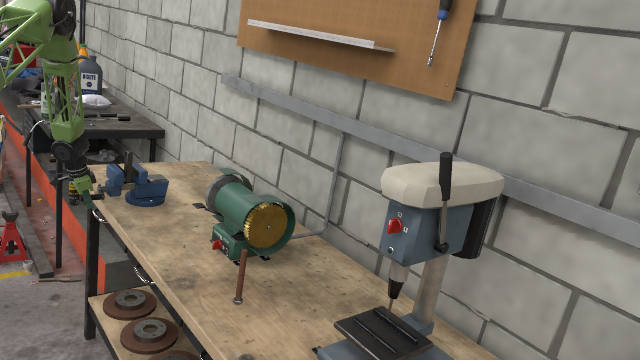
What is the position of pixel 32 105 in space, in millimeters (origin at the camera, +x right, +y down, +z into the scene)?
(-1725, -447, 2819)

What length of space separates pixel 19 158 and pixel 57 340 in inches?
114.62

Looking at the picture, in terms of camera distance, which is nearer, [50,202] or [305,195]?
[305,195]

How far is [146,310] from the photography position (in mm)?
2188

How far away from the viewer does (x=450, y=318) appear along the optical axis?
4.513ft

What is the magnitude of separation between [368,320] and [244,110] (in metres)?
1.32

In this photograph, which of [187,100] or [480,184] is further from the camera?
[187,100]

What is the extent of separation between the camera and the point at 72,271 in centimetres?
285.3

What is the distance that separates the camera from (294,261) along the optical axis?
5.184 ft

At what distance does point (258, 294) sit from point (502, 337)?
676 millimetres

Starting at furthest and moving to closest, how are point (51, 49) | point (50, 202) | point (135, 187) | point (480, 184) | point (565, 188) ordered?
point (50, 202) → point (135, 187) → point (51, 49) → point (565, 188) → point (480, 184)

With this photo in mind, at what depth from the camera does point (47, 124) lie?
2547 millimetres

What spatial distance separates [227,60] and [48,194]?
229.9 centimetres

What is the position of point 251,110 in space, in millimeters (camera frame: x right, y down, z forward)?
(-310, -315, 2126)

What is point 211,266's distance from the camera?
1.46 metres

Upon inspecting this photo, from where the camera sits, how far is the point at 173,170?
2.25 metres

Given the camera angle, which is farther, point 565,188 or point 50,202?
point 50,202

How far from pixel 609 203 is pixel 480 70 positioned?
0.46 meters

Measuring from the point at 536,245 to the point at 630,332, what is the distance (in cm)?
26.2

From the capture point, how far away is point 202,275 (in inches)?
54.96

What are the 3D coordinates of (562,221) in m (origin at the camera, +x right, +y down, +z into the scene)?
(0.575, 0.098, 1.114)

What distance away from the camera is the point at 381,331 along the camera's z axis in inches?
43.25

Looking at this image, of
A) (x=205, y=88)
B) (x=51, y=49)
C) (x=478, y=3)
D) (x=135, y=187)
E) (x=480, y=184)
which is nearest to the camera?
(x=480, y=184)
